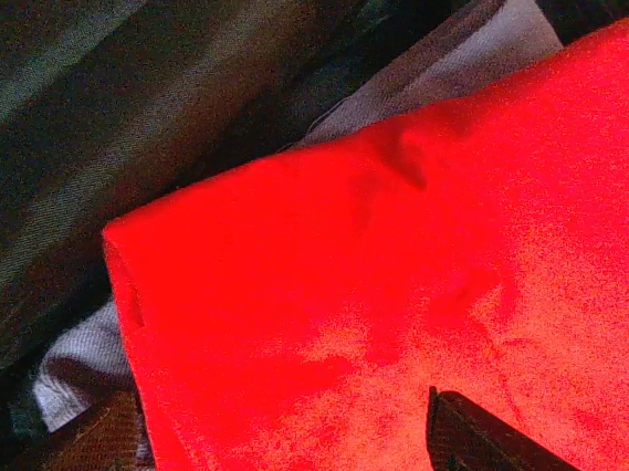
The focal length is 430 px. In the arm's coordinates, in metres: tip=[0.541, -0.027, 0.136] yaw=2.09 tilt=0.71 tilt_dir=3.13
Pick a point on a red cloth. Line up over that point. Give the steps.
Red cloth: pixel (441, 248)
Where the gripper would land: (229, 388)
Offset right in the picture ≈ 0.075 m
Offset up in the picture ≈ 0.046 m
Picture right, in the arm's axes = (cos(yaw), sin(yaw)) = (cos(2.09), sin(2.09)) = (-0.496, 0.868)
Picture up, in the arm's axes = (-sin(yaw), cos(yaw)) = (-0.868, -0.496)
Move = offset right × picture right + offset up × picture up = 0.075 × (-0.496, 0.868) + 0.046 × (-0.868, -0.496) = (-0.077, 0.042) m
New position = tip + move = (0.541, -0.027) + (-0.077, 0.042) = (0.464, 0.015) m
Length of the move = √((-0.077)² + 0.042²) = 0.088 m
Lined up already (within 0.02 m)? 0.088 ≥ 0.02, so no
